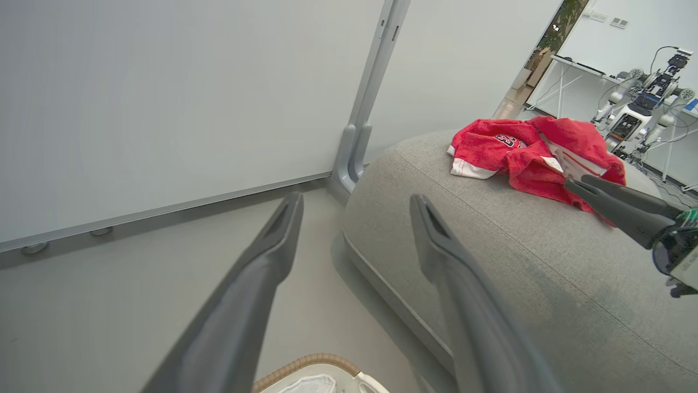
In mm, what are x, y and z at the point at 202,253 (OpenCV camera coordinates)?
(-314, 144, 557)

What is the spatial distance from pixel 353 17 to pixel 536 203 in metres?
0.49

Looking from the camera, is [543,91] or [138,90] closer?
[138,90]

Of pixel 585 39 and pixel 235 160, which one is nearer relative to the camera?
pixel 235 160

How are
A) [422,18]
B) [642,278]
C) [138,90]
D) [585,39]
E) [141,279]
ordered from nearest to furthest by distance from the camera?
[642,278], [138,90], [141,279], [422,18], [585,39]

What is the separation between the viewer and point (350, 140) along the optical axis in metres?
0.76

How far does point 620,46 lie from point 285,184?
4190mm

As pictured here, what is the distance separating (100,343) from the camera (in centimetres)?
38.2

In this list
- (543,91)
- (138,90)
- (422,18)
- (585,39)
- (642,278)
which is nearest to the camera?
(642,278)

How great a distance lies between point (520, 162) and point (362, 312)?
0.41m

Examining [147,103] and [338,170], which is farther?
[338,170]

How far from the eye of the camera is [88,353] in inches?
14.47

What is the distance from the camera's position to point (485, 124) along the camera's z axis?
463 mm

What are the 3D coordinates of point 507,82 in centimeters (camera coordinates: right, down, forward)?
(75.0, -49.2, 125.7)

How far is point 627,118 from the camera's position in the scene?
1910mm

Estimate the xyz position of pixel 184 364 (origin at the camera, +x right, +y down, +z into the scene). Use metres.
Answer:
(-0.032, 0.035, 0.049)

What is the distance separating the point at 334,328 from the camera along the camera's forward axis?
514 millimetres

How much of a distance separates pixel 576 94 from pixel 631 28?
2.737ft

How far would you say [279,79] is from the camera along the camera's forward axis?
1.728 ft

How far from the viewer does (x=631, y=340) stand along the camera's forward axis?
284 mm

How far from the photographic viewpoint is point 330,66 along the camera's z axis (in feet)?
1.92

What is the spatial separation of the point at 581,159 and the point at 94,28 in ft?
2.22

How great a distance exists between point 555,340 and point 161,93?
2.141 ft
